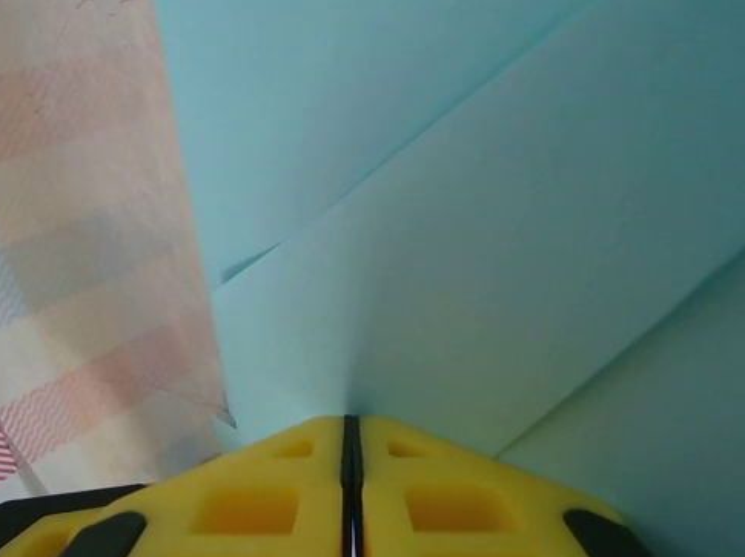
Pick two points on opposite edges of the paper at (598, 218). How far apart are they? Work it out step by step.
True size ≈ 2.5 cm
Edges: (492, 81), (669, 310)
Size in the image = sqrt((669 - 492)^2 + (310 - 81)^2) = 289 px
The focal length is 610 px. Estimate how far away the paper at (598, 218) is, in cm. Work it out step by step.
Distance from the camera = focal length * true size / size in the image = 610 * 2.5 / 289 = 5.3 cm
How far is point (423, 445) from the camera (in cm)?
7.8
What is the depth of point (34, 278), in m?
0.235
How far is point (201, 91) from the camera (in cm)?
9.0
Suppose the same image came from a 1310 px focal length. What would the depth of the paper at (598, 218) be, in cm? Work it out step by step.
Distance from the camera = focal length * true size / size in the image = 1310 * 2.5 / 289 = 11.3 cm
